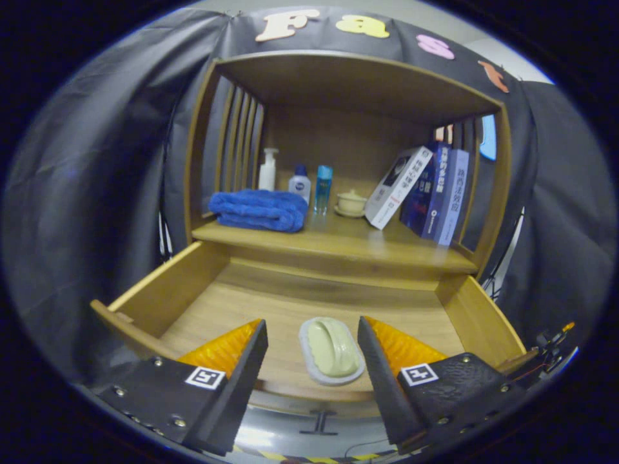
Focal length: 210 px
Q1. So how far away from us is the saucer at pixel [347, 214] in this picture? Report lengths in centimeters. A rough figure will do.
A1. ~54 centimeters

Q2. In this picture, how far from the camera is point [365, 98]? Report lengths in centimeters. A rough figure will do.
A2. ~43 centimeters

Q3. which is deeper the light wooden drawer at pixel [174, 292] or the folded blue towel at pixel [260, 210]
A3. the folded blue towel

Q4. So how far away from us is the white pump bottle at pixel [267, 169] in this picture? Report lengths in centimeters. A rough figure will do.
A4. ~55 centimeters

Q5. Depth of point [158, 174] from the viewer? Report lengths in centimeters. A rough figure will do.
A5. ~60 centimeters

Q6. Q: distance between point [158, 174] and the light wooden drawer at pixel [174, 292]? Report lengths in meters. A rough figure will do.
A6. ~0.60 meters

